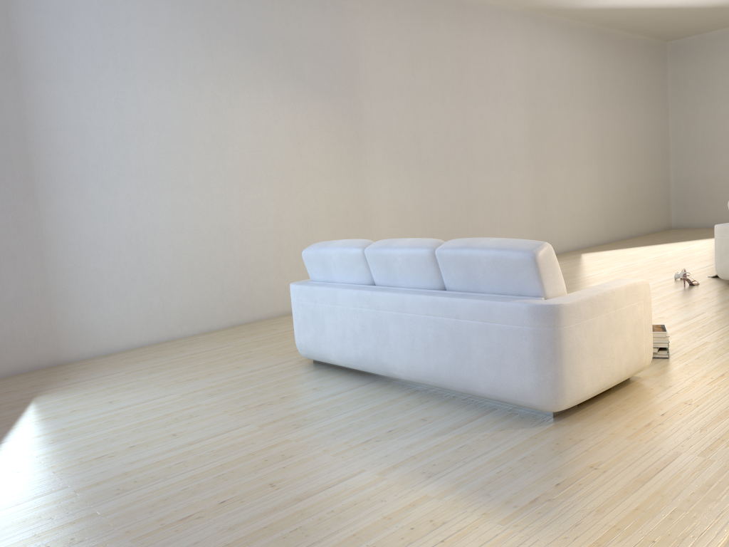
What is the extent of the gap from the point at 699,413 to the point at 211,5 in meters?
5.17

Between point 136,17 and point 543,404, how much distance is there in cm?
460

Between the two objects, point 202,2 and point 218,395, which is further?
point 202,2

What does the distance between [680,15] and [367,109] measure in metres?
6.29

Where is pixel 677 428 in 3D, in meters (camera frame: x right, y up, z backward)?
(1.37, -0.68, -2.77)

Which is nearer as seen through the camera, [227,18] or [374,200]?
[227,18]

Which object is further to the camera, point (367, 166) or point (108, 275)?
point (367, 166)

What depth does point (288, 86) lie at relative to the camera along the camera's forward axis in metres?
6.39

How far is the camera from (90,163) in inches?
202

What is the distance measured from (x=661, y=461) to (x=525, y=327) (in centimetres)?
79

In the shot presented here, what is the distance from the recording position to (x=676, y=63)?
12032mm

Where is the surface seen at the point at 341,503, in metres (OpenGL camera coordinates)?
(-0.09, -0.85, -2.34)

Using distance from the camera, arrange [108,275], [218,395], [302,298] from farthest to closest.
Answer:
[108,275] > [302,298] > [218,395]

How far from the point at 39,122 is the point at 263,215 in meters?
2.12

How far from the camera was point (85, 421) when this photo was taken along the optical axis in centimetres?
356

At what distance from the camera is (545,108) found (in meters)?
9.45

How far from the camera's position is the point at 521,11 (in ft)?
29.4

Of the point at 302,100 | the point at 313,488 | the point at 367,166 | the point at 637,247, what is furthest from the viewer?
the point at 637,247

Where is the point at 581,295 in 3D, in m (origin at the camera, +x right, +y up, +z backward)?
(1.03, -0.10, -2.99)

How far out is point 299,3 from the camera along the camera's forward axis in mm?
6441

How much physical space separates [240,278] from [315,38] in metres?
2.64

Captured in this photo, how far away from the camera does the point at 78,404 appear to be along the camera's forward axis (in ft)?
12.8

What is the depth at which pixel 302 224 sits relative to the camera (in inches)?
258
